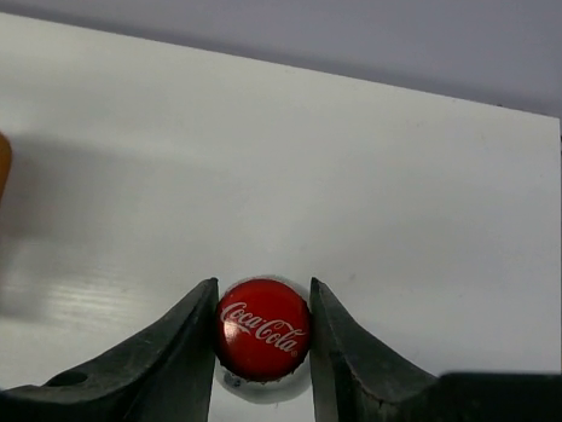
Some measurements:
Given pixel (365, 169) and pixel (509, 27), the farther one from the lens is pixel (365, 169).
The depth of pixel (297, 122) is 18.6in.
From the viewpoint of this photo, pixel (342, 134) is 18.7in away.
The z-distance from the camera to pixel (384, 244) is 17.8in.
From the viewpoint of this photo, pixel (30, 117) is 17.3in away.
